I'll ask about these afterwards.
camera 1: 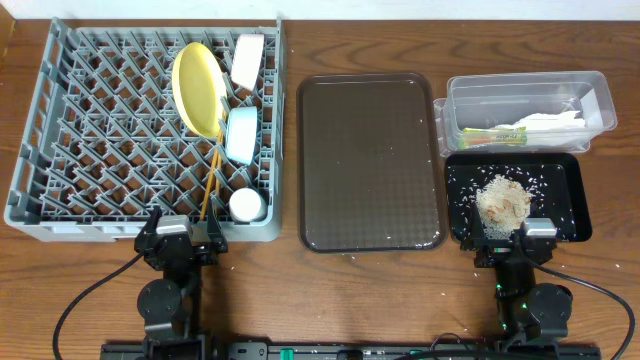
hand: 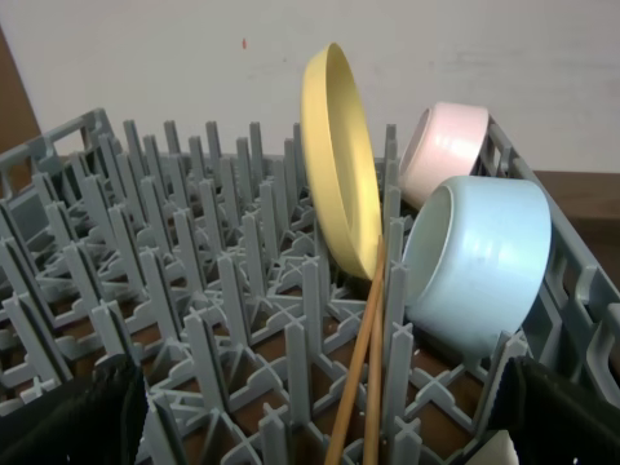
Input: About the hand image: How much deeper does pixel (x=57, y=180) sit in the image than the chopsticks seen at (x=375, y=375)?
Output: 226mm.
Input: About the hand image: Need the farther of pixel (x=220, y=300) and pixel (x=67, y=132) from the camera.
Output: Pixel (x=67, y=132).
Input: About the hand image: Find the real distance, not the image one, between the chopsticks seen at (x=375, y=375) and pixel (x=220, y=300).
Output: 155mm.
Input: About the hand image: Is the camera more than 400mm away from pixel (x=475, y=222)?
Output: No.
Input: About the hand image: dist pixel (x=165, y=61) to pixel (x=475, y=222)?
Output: 511mm.
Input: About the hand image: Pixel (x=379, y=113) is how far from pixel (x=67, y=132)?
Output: 389mm.
